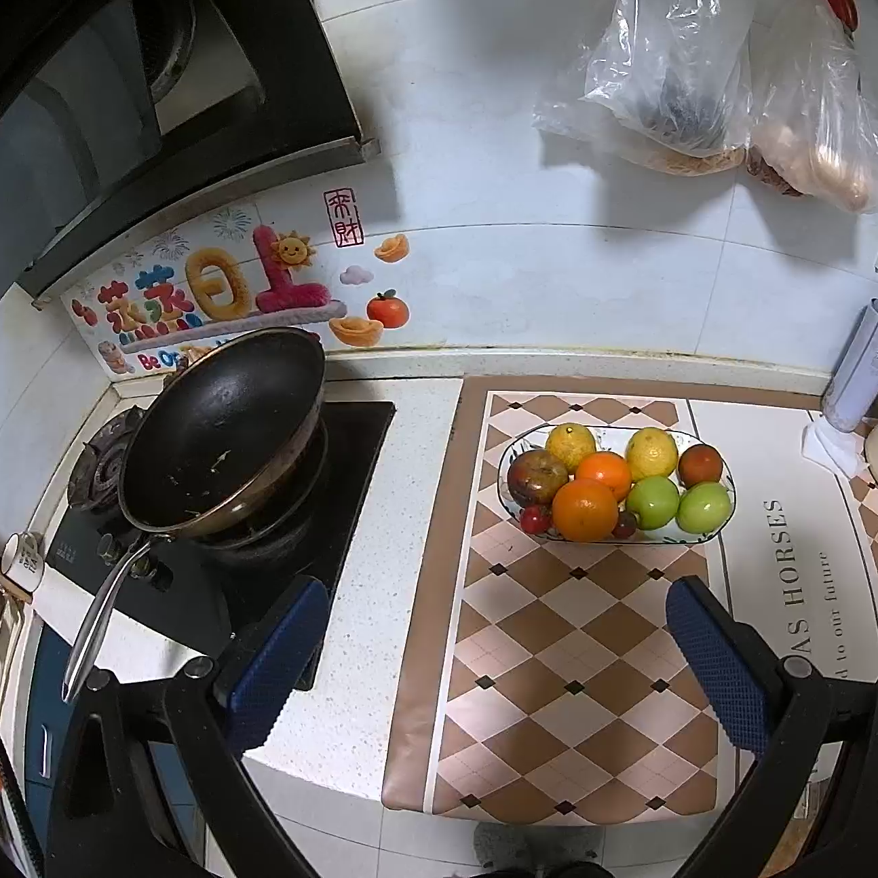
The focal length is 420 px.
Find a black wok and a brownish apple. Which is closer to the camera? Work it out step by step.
Black wok: at (220, 437), depth: about 49.0 cm
Brownish apple: at (536, 477), depth: about 41.8 cm
Compare the depths: 41.8 < 49.0
Answer: brownish apple
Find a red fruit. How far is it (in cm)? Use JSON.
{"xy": [699, 464], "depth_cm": 42.3}
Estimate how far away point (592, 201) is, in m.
0.403
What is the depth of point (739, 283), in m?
0.450
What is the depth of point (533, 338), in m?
0.575
